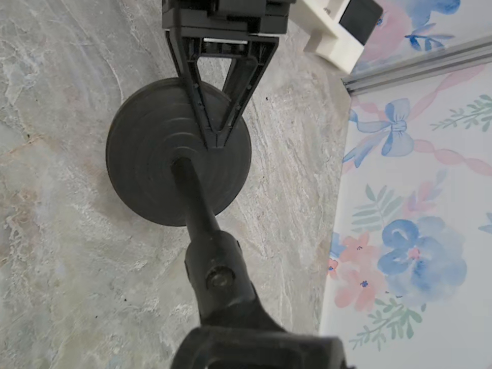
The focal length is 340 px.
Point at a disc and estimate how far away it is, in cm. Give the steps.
Position in the image: (153, 135)
Edges: (114, 118), (236, 195)
Span in the image = sqrt((236 - 114)**2 + (195 - 118)**2) = 144 px
Actual span ~ 10.7 cm
Depth = focal length * actual span / span in the image = 340 * 10.7 / 144 = 25.3 cm
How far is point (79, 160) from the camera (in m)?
0.296
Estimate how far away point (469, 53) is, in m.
0.681
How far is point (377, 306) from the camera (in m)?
0.618
